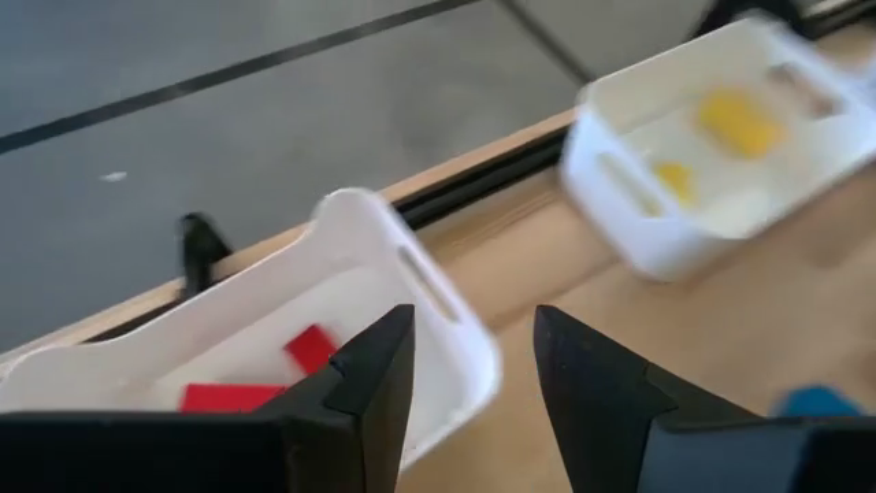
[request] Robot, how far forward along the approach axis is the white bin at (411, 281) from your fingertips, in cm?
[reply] 16.0 cm
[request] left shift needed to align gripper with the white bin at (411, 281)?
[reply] yes
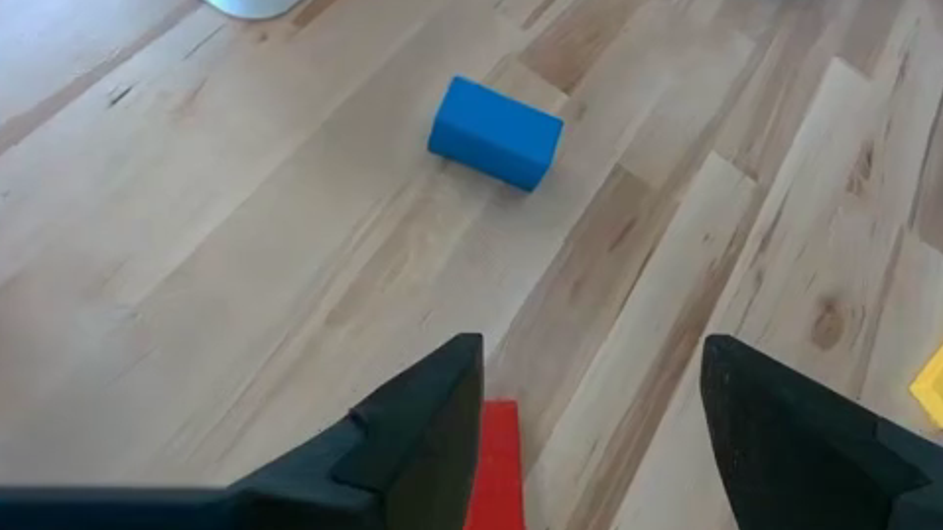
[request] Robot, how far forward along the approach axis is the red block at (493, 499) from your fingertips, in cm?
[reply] 12.0 cm
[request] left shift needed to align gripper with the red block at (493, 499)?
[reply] yes
